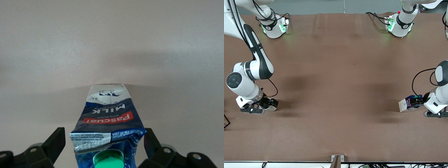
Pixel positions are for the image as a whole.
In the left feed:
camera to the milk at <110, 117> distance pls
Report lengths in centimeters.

14.3 cm.

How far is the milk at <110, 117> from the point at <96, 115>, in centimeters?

1.6 cm.

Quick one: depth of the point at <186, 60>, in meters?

0.299 m.

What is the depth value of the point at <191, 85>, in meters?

0.311 m.

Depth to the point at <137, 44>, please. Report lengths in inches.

11.4 in.

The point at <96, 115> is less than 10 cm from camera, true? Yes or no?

No.

